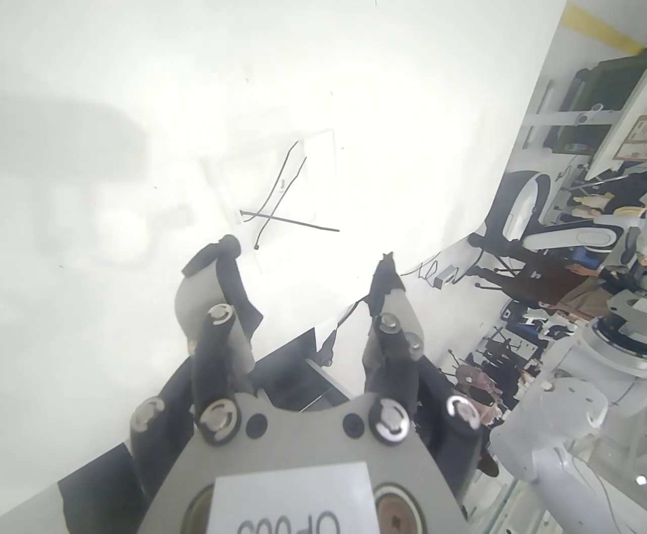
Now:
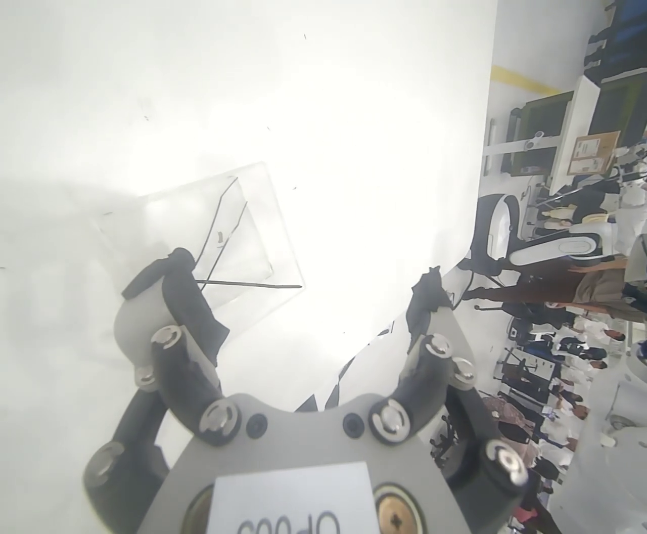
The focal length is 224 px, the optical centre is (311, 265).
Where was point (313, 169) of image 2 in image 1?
[360, 133]
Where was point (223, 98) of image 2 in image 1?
[302, 65]
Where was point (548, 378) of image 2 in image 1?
[527, 358]
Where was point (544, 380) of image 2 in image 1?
[522, 359]
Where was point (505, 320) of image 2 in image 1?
[502, 301]
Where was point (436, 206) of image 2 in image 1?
[460, 178]
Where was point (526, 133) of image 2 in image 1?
[586, 102]
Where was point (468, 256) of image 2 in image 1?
[480, 232]
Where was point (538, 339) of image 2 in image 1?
[529, 322]
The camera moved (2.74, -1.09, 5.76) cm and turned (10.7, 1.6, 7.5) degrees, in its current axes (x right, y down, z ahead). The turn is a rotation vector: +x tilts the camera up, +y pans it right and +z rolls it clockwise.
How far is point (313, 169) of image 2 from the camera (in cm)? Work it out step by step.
Match in image 1: (360, 133)
Lens distortion: small
With the camera's turn undone = (360, 133) rotated by (-10.7, -1.6, -7.5) degrees = (336, 180)
Parallax in x = 336 - 313 = 23 px
Pixels from centre = 336 - 311 = 25 px
Depth = (focal length * move right - pixels from centre * move ahead) / parallax = (224 * 2.74 - 25 * 5.76) / 23 = (613.76 - 144) / 23 = 469.76 / 23 = 20.4 cm
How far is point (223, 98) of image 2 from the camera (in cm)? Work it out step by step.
Match in image 1: (302, 65)
Lens distortion: small
With the camera's turn undone = (302, 65) rotated by (-10.7, -1.6, -7.5) degrees = (277, 132)
Parallax in x = 277 - 223 = 54 px
Pixels from centre = 277 - 311 = -34 px
Depth = (focal length * move right - pixels from centre * move ahead) / parallax = (224 * 2.74 - (-34) * 5.76) / 54 = (613.76 - (-195.84)) / 54 = 809.6 / 54 = 15.0 cm
